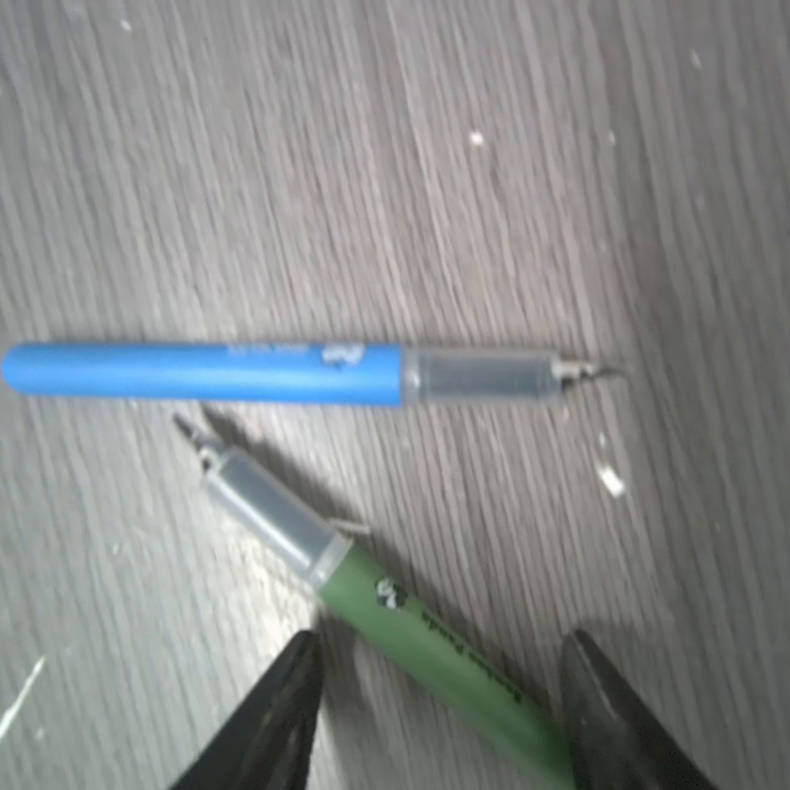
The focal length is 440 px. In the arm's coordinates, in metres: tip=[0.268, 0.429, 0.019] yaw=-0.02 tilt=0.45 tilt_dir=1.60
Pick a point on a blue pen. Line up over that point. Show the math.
Blue pen: pixel (210, 370)
Spot straight below the gripper: (439, 652)
Error right in the picture ≈ -0.045 m
Error up in the picture ≈ 0.056 m
Picture right, in the arm's axes = (cos(yaw), sin(yaw)) = (cos(-0.02), sin(-0.02)) = (1.000, -0.020)
Picture up, in the arm's axes = (-sin(yaw), cos(yaw)) = (0.020, 1.000)
Move = error right × picture right + error up × picture up = -0.045 × (1.000, -0.020) + 0.056 × (0.020, 1.000) = (-0.044, 0.057) m
New position = tip + move = (0.268, 0.429) + (-0.044, 0.057) = (0.224, 0.486) m
Distance to move = √((-0.044)² + 0.057²) = 0.072 m
Lined up before the move (within 0.02 m)? 0.072 ≥ 0.02, so no
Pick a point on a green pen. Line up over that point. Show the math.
Green pen: pixel (367, 588)
Spot straight below the gripper: (439, 652)
Error right in the picture ≈ -0.015 m
Error up in the picture ≈ 0.015 m
Picture right, in the arm's axes = (cos(yaw), sin(yaw)) = (cos(-0.02), sin(-0.02)) = (1.000, -0.020)
Picture up, in the arm's axes = (-sin(yaw), cos(yaw)) = (0.020, 1.000)
Move = error right × picture right + error up × picture up = -0.015 × (1.000, -0.020) + 0.015 × (0.020, 1.000) = (-0.015, 0.015) m
New position = tip + move = (0.268, 0.429) + (-0.015, 0.015) = (0.253, 0.444) m
Distance to move = √((-0.015)² + 0.015²) = 0.021 m
Lined up before the move (within 0.02 m)? 0.021 ≥ 0.02, so no
